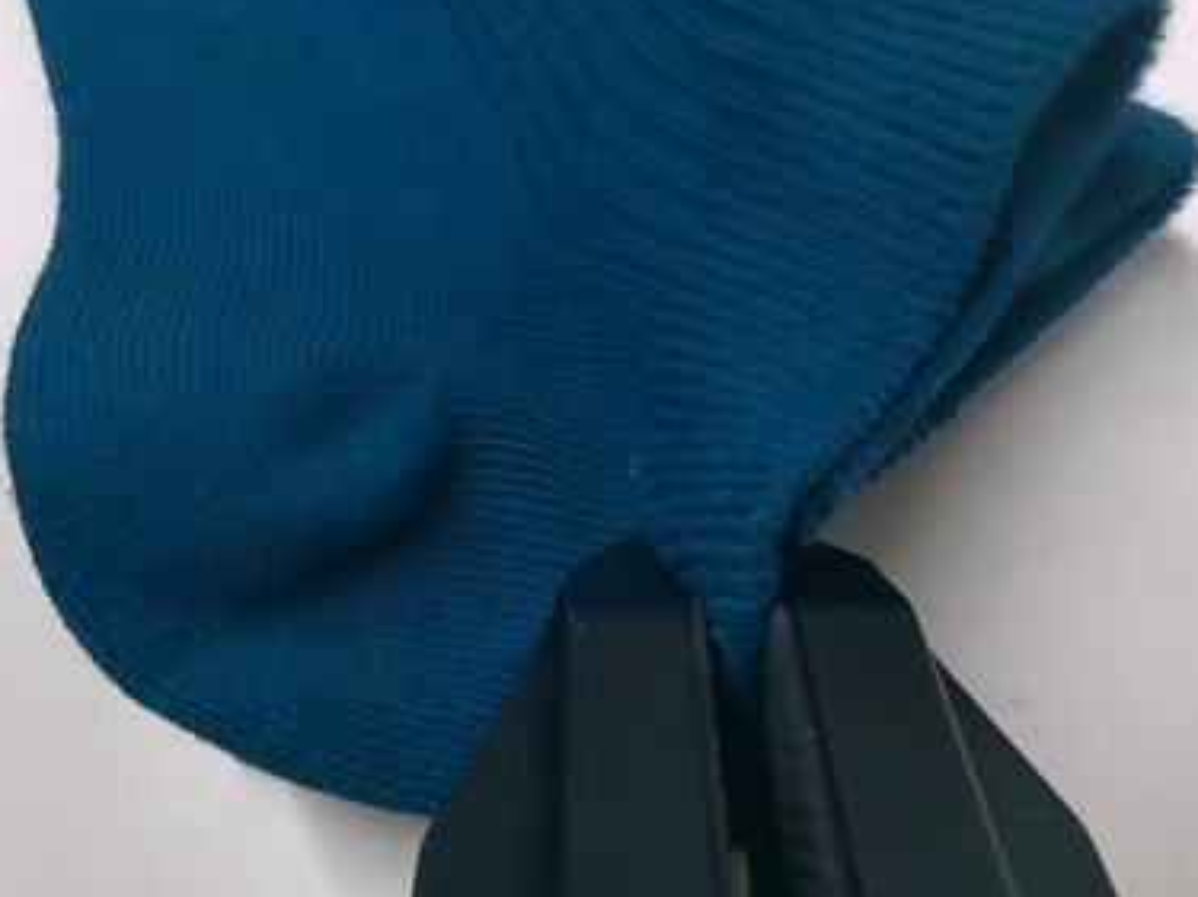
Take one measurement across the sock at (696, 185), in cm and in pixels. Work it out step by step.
True size ≈ 10.4 cm
Edges: (54, 257), (1187, 131)
Size in the image = √((1187 − 54)² + (257 − 131)²) = 1140 px
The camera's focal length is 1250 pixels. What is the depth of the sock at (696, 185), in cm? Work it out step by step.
Distance from the camera = focal length × true size / size in the image = 1250 × 10.4 / 1140 = 11.4 cm
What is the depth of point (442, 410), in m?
0.11
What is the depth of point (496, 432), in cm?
10.6
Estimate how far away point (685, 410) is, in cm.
9.4
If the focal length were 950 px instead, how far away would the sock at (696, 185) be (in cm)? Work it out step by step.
Distance from the camera = focal length × true size / size in the image = 950 × 10.4 / 1140 = 8.7 cm
